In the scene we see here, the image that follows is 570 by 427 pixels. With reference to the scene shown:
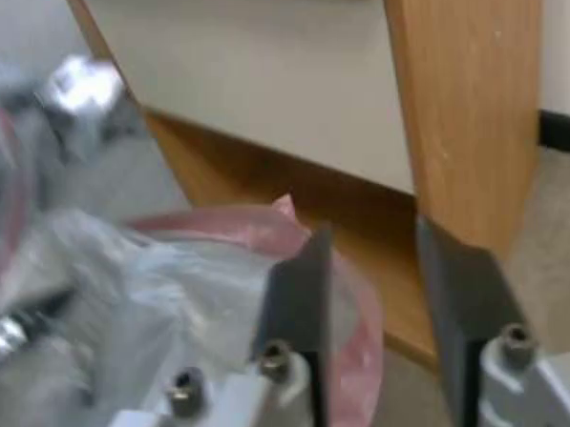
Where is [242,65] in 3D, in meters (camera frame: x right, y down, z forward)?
(-0.038, -0.101, 0.428)

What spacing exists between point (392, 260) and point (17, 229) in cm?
73.0

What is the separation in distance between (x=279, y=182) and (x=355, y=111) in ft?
1.282

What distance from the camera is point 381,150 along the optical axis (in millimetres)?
380

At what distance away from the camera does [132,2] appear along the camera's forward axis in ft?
1.513

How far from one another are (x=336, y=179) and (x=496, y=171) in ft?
0.847

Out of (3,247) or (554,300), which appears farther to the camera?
(3,247)

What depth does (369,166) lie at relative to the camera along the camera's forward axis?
406mm

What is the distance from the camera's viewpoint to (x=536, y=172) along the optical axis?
0.681m

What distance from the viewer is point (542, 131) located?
0.686 m

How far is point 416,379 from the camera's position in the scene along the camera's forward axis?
23.06 inches

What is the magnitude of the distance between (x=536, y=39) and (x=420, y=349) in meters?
0.342

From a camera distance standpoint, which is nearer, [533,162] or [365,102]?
[365,102]

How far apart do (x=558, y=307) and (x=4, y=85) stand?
1.173 metres

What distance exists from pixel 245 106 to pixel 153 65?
0.119 metres

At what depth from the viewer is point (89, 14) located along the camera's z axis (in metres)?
0.520

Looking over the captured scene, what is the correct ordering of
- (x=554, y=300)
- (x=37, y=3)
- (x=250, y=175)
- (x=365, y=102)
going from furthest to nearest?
(x=37, y=3) → (x=250, y=175) → (x=554, y=300) → (x=365, y=102)

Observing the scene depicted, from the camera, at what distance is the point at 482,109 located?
0.445 m

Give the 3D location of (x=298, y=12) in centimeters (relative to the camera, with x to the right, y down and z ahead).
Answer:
(1.0, -11.0, 34.1)

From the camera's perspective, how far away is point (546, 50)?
62.6 centimetres

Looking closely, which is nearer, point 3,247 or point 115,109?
point 3,247

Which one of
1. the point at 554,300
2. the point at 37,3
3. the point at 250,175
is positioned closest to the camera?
the point at 554,300

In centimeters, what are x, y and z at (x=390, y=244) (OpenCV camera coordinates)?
(14.4, 3.2, 62.3)
